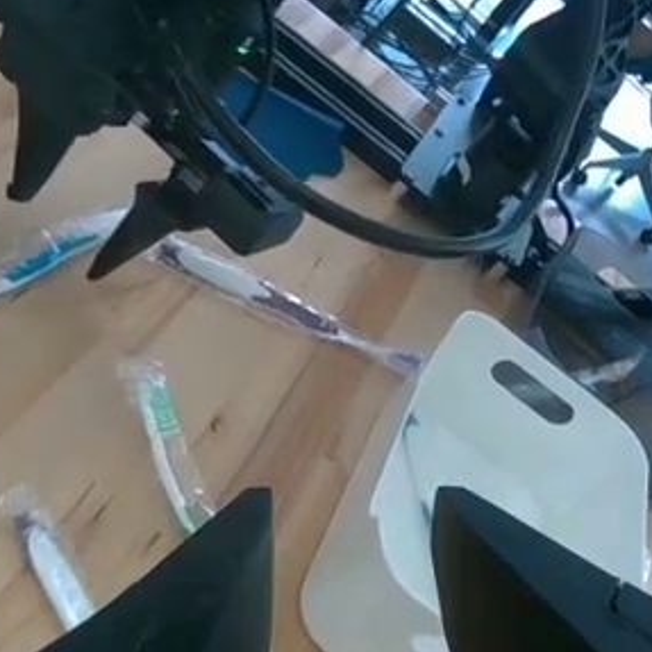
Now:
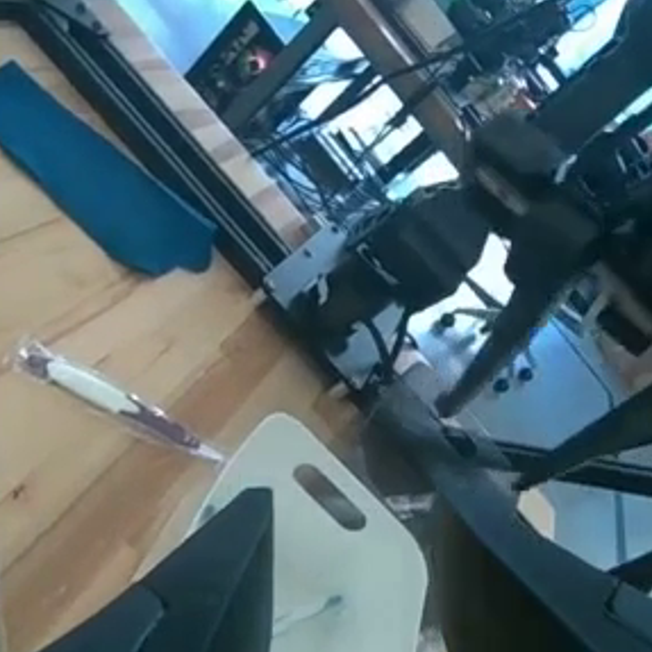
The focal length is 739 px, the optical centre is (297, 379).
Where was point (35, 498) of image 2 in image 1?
[231, 428]
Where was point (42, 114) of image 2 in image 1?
hidden
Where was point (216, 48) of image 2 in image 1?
out of view
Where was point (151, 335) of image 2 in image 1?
[302, 249]
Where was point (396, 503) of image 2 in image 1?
[578, 377]
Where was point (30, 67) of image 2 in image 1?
hidden
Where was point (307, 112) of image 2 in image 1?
out of view
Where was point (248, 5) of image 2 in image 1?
out of view
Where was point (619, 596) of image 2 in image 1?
on the gripper
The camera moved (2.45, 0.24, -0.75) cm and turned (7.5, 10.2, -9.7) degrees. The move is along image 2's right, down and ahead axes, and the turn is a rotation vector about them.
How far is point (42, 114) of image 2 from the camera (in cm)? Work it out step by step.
Match in image 1: hidden, so can't triangulate
Depth ≈ 55.4 cm
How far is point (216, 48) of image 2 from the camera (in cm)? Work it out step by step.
Match in image 1: out of view, so can't triangulate
Depth ≈ 236.1 cm
